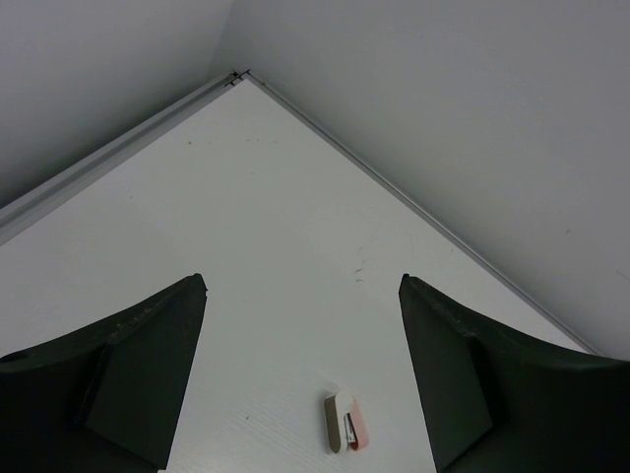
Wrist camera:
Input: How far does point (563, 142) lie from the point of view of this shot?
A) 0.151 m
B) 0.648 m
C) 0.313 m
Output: B) 0.648 m
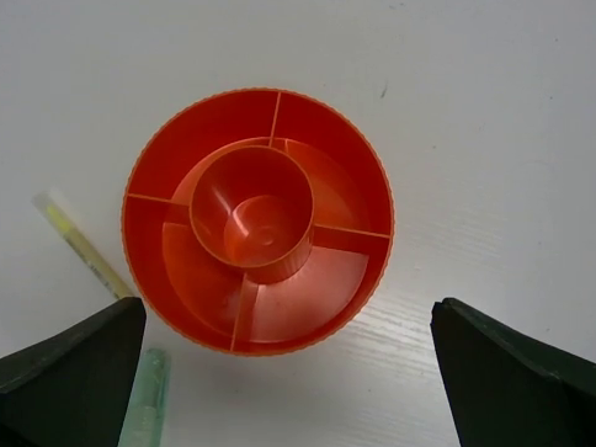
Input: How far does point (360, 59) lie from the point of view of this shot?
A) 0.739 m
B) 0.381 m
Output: B) 0.381 m
